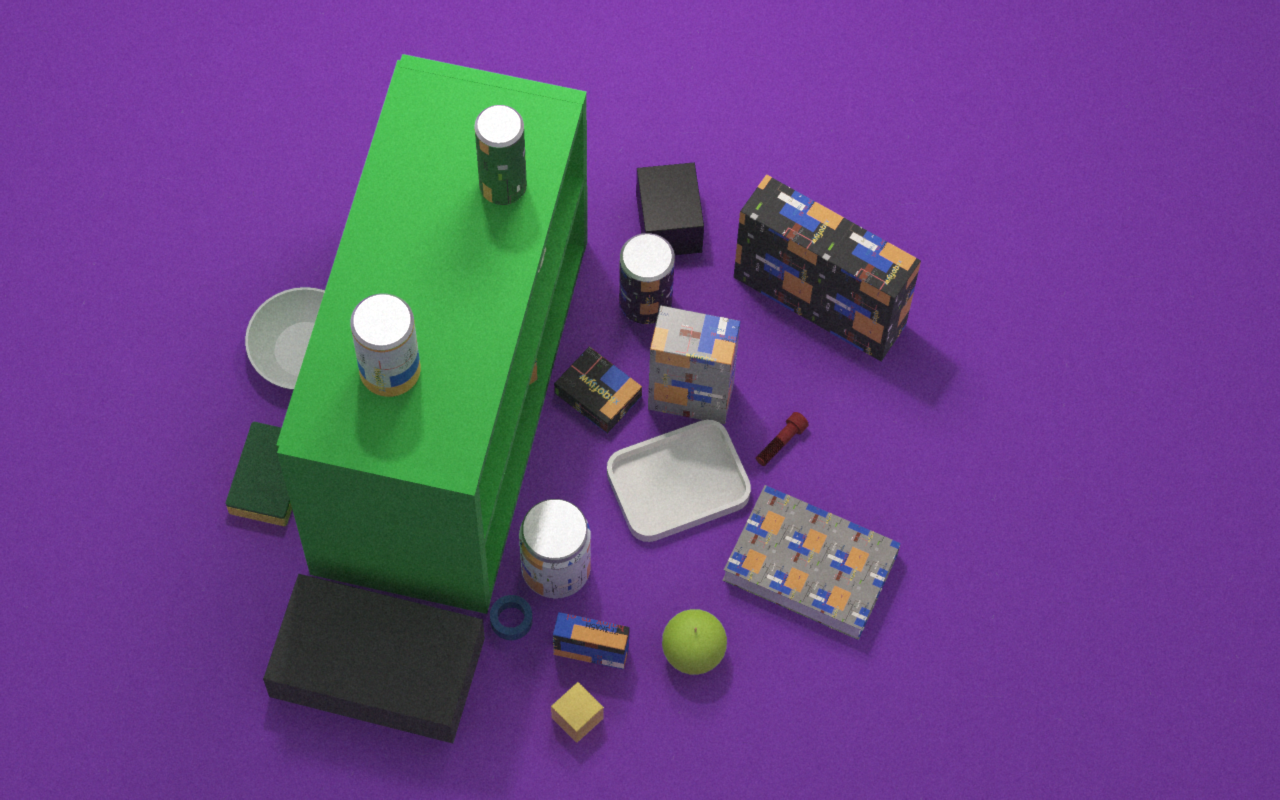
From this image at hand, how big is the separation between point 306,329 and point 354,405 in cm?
45.2

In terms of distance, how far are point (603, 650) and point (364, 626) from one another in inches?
10.86

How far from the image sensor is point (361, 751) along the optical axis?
3075mm

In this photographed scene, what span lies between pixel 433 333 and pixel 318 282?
465 mm

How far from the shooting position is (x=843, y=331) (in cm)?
328.7

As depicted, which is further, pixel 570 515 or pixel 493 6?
pixel 493 6

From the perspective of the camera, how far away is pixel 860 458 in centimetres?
324.0

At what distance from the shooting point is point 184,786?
305.4cm

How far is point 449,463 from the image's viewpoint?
2.841 m

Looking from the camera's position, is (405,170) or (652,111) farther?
(652,111)

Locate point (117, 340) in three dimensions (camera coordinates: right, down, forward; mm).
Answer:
(-643, -73, 3293)

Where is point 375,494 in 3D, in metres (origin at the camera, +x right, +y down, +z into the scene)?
(-0.285, 0.102, 2.887)

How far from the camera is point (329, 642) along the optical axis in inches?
120.52

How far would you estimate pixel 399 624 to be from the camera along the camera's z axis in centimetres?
307.2

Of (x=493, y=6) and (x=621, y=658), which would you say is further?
(x=493, y=6)

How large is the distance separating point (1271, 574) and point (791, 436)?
594 mm

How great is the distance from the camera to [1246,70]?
348.2 centimetres

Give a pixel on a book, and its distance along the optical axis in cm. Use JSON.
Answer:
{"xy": [811, 562], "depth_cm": 314.4}
